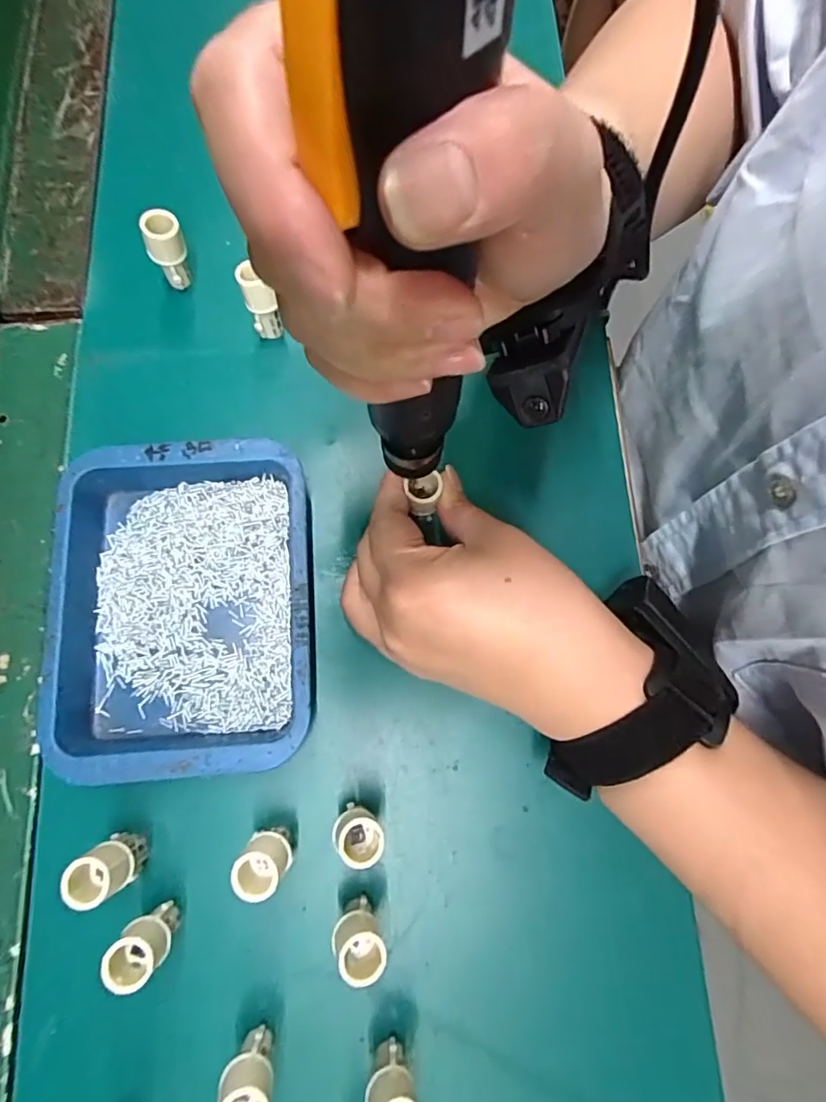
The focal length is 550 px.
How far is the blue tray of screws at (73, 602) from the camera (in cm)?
26.8
